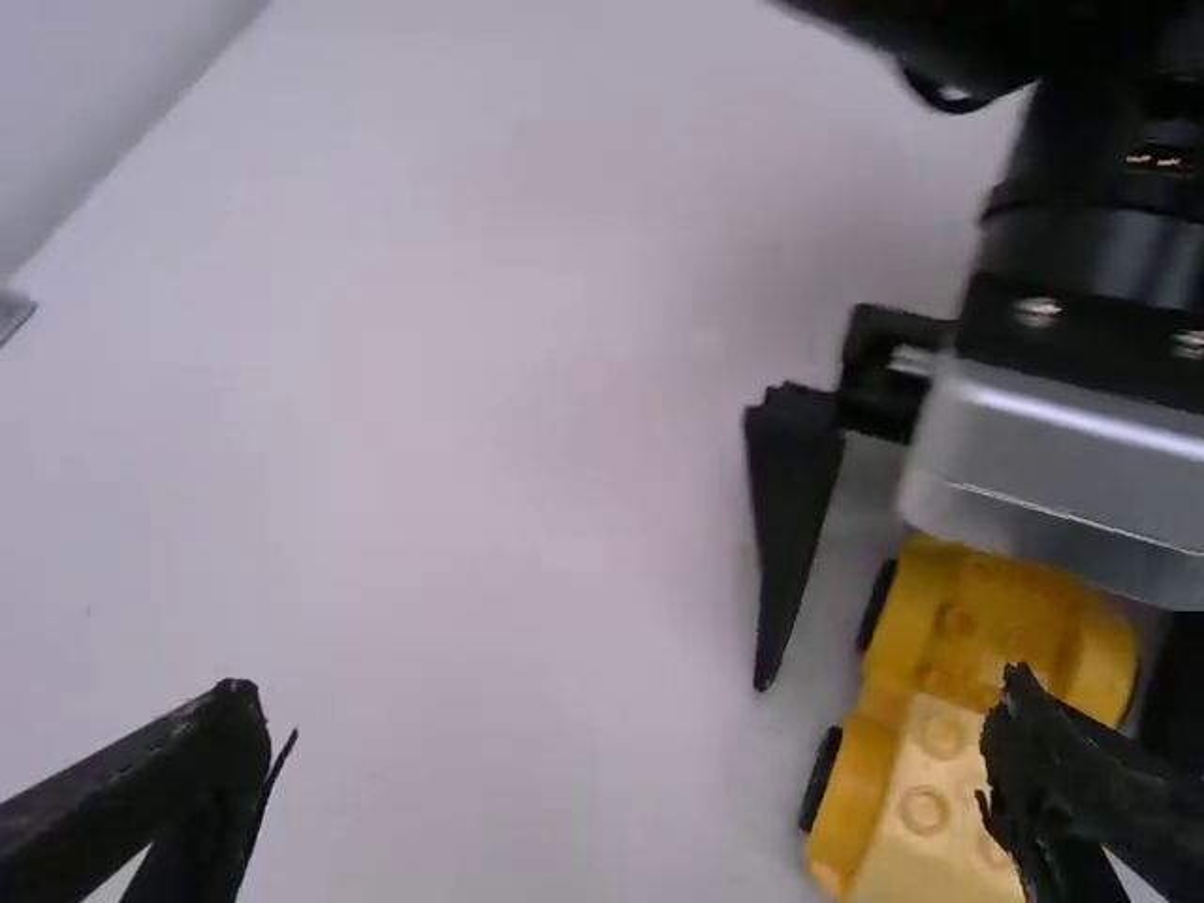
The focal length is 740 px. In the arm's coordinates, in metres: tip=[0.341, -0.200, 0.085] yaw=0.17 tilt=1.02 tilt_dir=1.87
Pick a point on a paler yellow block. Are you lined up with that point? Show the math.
Paler yellow block: at (896, 836)
Going straight down, the gripper lands at: (715, 816)
Gap right in the image ≈ 0.041 m
Gap up in the image ≈ -0.008 m
Image right, in the arm's axes = (cos(yaw), sin(yaw)) = (cos(0.17), sin(0.17)) = (0.986, 0.169)
Image up, in the arm's axes = (-sin(yaw), cos(yaw)) = (-0.169, 0.986)
Move = gap right × image right + gap up × image up = 0.041 × (0.986, 0.169) + (-0.008) × (-0.169, 0.986) = (0.042, -0.001) m
Target = tip + move = (0.341, -0.200) + (0.042, -0.001) = (0.383, -0.201) m
Length of the move = √(0.042² + (-0.001)²) = 0.042 m
Lined up (within 0.02 m)? 0.042 ≥ 0.02, so no
